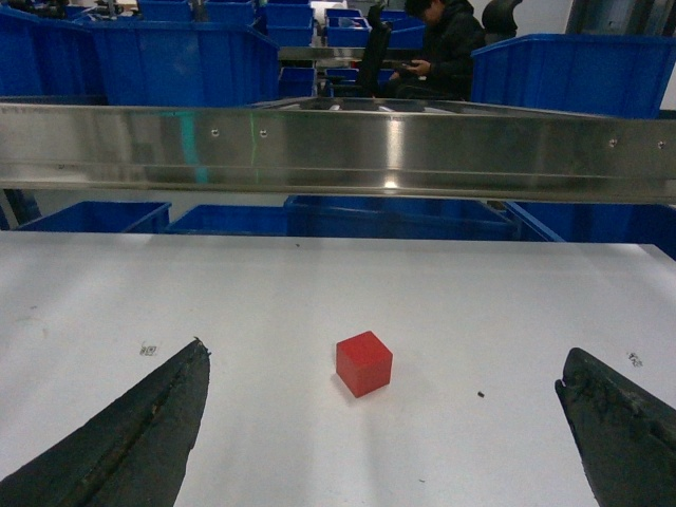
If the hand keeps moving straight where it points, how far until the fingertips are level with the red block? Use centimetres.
Still 18.6cm.
